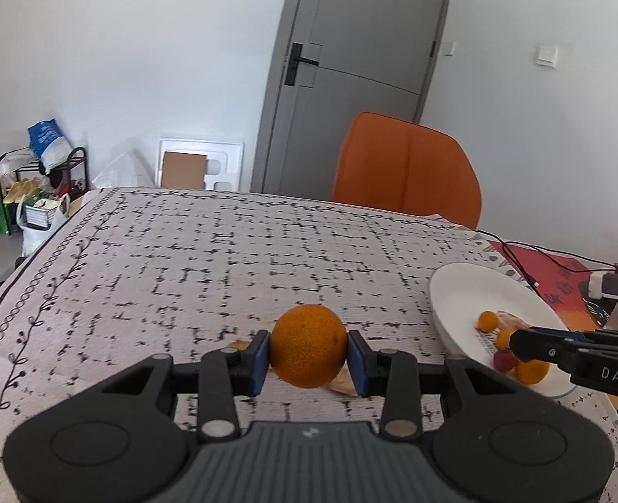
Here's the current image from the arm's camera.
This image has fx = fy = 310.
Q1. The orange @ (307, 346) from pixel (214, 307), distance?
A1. distance from the orange @ (307, 346) to pixel (214, 307) is roughly 153 millimeters

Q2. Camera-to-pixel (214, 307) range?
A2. From where the picture was taken, pixel (214, 307) is about 247 millimeters away.

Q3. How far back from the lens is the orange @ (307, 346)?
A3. Measured from the camera, the orange @ (307, 346) is 116 millimeters away.

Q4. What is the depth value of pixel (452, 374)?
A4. Seen from the camera, pixel (452, 374) lies at a depth of 78 millimeters.

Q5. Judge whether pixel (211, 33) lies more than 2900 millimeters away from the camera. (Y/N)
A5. N.

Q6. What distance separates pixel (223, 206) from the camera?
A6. Pixel (223, 206) lies at roughly 419 millimeters from the camera.

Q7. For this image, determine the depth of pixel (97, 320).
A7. From the viewpoint of this photo, pixel (97, 320) is 202 millimeters away.

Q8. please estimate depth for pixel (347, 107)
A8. Along the camera's viewing axis, pixel (347, 107) is 1490 millimeters out.

